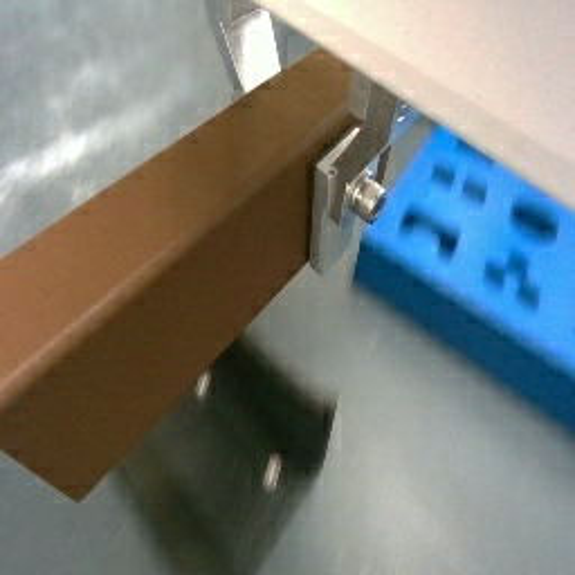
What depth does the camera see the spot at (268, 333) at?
31.6 centimetres.
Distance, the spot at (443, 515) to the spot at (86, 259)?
25.5 centimetres.
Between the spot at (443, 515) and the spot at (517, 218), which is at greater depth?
The spot at (517, 218).
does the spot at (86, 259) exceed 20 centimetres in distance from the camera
No.
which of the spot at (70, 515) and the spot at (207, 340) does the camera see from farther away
The spot at (70, 515).
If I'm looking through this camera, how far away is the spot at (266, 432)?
26.1 centimetres.
